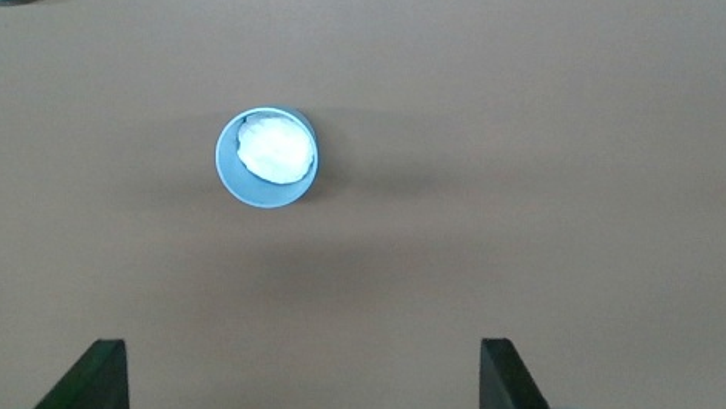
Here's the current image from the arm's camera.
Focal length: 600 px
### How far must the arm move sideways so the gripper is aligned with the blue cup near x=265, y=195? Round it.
left 0.06 metres

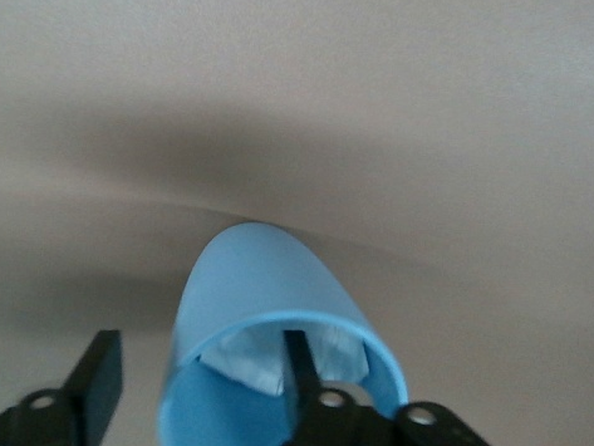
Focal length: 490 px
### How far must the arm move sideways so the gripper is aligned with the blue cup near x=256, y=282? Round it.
right 0.02 metres

